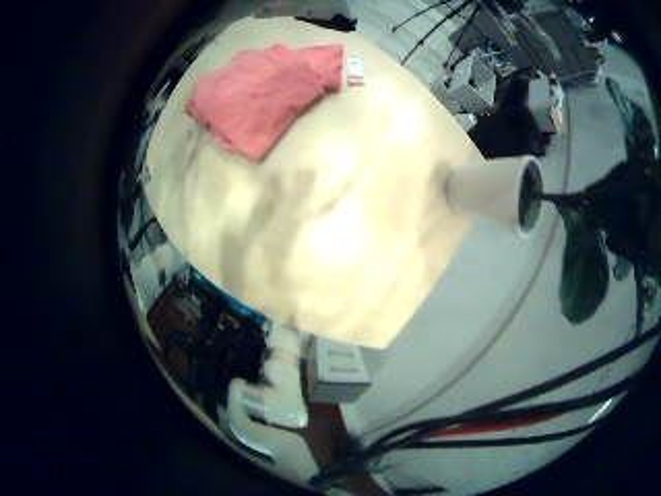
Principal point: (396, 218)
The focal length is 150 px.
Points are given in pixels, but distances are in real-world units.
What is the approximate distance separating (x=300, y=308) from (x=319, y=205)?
10.97 inches

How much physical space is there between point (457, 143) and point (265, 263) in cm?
59.8

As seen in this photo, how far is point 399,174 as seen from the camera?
1.203 feet

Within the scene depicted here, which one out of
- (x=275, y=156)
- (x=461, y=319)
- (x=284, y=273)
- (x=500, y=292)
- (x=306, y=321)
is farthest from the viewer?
(x=461, y=319)

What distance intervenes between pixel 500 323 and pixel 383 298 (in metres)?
0.627

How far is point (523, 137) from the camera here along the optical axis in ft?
2.615

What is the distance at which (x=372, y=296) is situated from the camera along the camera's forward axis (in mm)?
401

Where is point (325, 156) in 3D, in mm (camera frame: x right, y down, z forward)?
(-150, -132, 296)

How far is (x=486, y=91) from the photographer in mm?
887

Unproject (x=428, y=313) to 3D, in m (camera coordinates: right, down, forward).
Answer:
(0.213, 0.624, 0.913)

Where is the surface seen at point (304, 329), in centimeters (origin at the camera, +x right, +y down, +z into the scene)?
(-26.2, 31.7, 33.9)

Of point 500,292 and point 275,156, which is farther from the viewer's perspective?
point 500,292

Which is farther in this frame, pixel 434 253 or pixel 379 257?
pixel 434 253

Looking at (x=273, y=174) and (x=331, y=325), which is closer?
(x=273, y=174)

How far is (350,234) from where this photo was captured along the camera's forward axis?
34.8 centimetres

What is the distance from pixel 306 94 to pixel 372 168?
8.69 inches

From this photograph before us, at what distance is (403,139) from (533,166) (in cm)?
32.4

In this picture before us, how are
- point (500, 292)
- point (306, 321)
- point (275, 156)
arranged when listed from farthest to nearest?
point (500, 292) → point (306, 321) → point (275, 156)

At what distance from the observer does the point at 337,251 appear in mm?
343

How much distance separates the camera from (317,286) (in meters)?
0.338

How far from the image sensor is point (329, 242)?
333 millimetres

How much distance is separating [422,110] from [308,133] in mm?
286

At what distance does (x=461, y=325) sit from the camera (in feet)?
2.318
